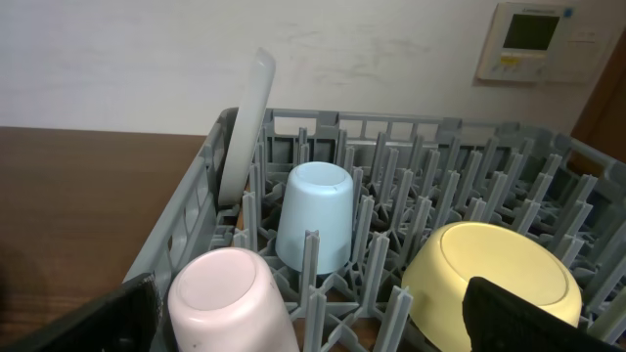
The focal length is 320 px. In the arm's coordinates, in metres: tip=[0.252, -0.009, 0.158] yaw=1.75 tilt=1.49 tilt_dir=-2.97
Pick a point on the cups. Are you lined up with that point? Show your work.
Cups: at (230, 301)
Where the gripper would land if lowered straight down: below the image
Offset right in the image ≈ -0.039 m
Offset up in the image ≈ 0.048 m
Image right, in the arm's axes = (cos(yaw), sin(yaw)) = (cos(1.75), sin(1.75)) = (-0.178, 0.984)
Image up, in the arm's axes = (-sin(yaw), cos(yaw)) = (-0.984, -0.178)
Move = offset right × image right + offset up × image up = -0.039 × (-0.178, 0.984) + 0.048 × (-0.984, -0.178) = (-0.040, -0.047) m
Goal = tip + move = (0.252, -0.009) + (-0.040, -0.047) = (0.212, -0.056) m
Length of the move = √((-0.040)² + (-0.047)²) = 0.062 m
Lined up (within 0.02 m)? 0.062 ≥ 0.02, so no
